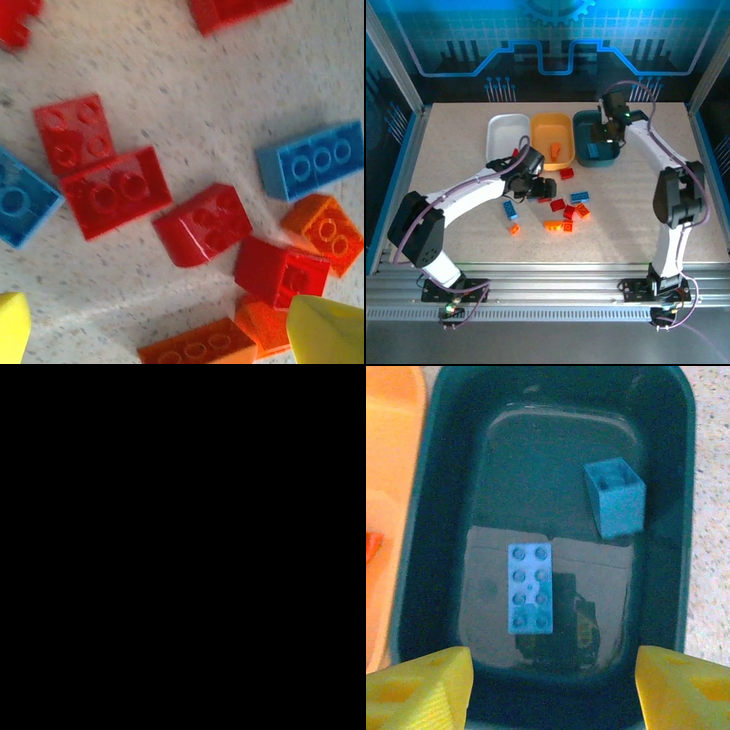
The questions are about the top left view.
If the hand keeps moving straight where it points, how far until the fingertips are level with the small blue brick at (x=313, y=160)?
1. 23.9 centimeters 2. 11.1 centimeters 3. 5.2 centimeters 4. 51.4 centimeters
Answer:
2
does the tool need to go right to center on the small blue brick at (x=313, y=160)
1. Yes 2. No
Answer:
1
